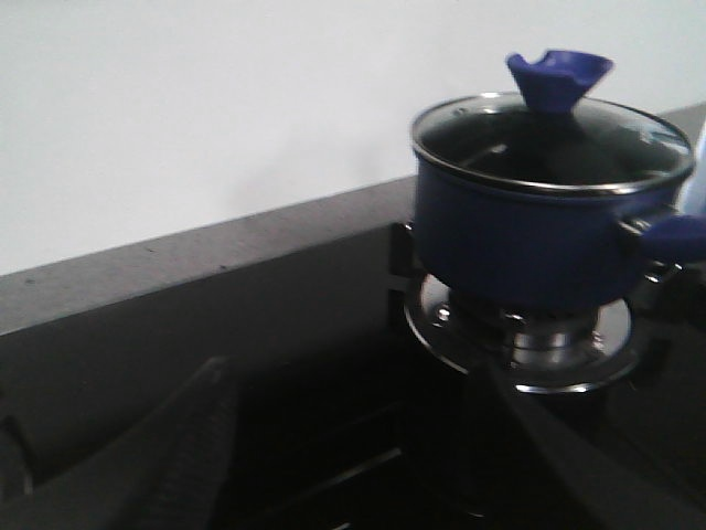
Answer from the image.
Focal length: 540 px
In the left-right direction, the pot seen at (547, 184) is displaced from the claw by 100 millimetres right.
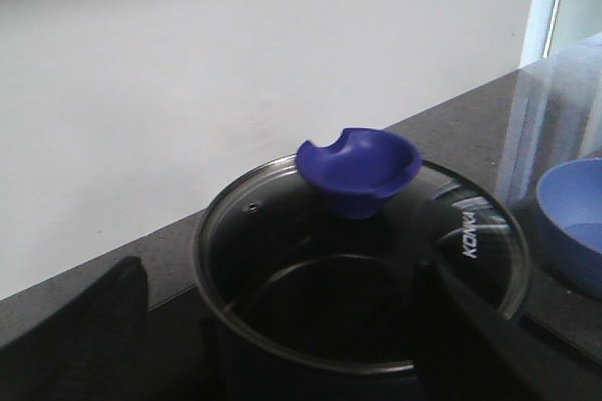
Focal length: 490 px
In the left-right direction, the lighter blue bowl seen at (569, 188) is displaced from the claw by 263 millimetres right.
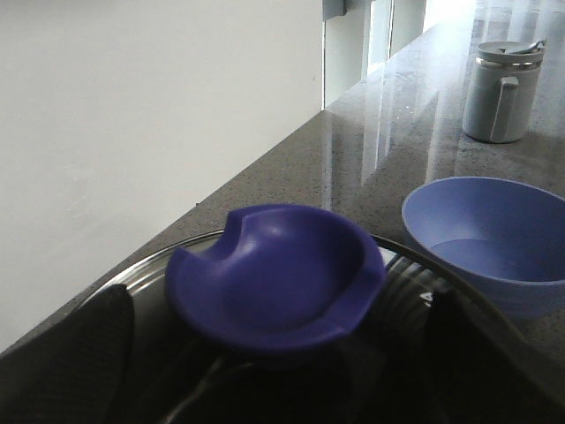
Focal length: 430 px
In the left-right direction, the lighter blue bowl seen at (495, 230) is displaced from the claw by 208 millimetres right.
